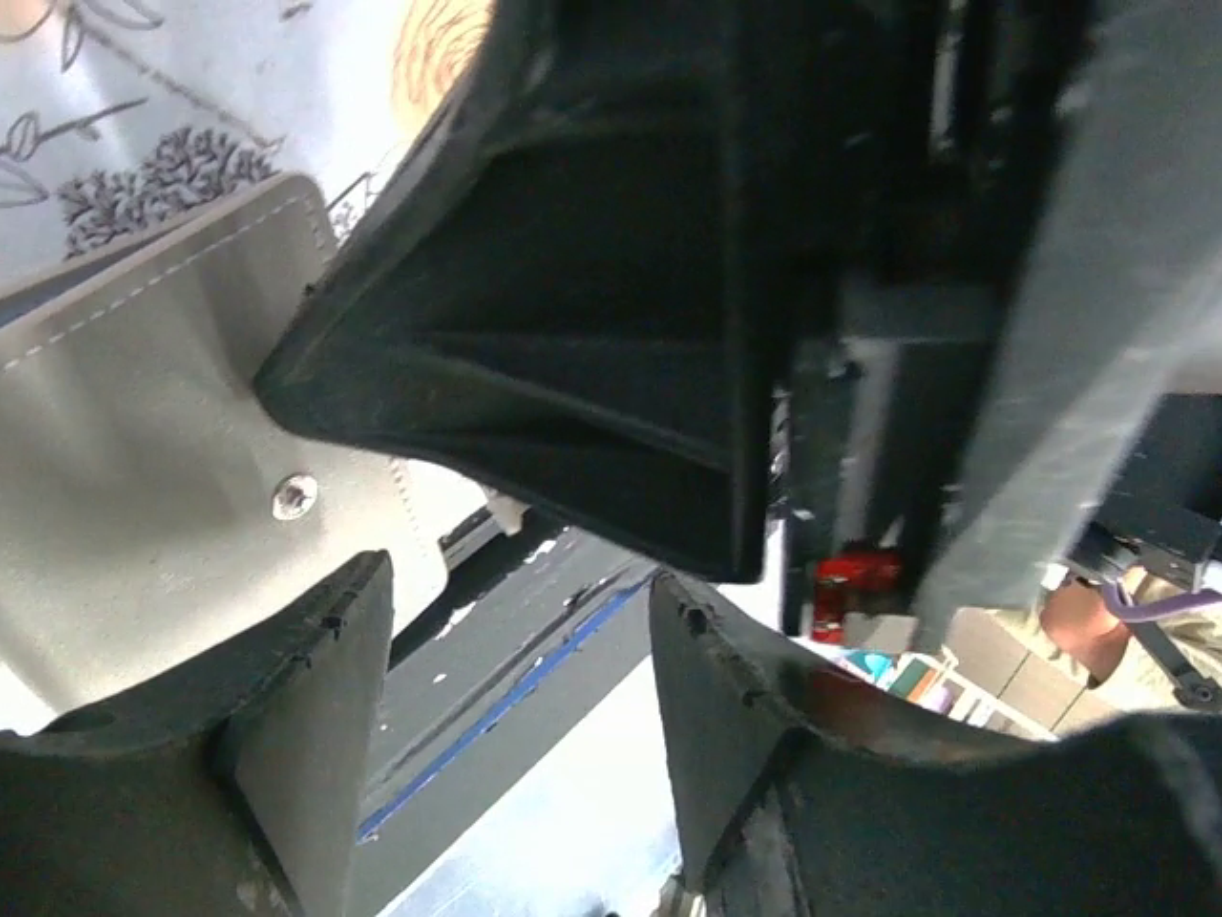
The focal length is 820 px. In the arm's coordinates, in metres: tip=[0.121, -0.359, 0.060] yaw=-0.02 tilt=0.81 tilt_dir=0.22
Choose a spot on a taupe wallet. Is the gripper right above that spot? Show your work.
Taupe wallet: at (48, 444)
Spot straight below the gripper: (354, 451)
Gap right in the image ≈ -0.056 m
Gap up in the image ≈ 0.043 m
Image right, in the arm's axes = (cos(yaw), sin(yaw)) = (cos(-0.02), sin(-0.02)) = (1.000, -0.020)
Image up, in the arm's axes = (-sin(yaw), cos(yaw)) = (0.020, 1.000)
Move = gap right · image right + gap up · image up = -0.056 · (1.000, -0.020) + 0.043 · (0.020, 1.000) = (-0.055, 0.044) m
Target = tip + move = (0.121, -0.359) + (-0.055, 0.044) = (0.066, -0.315) m
Length of the move = √((-0.055)² + 0.044²) = 0.070 m
Lined up (within 0.02 m)? 0.070 ≥ 0.02, so no
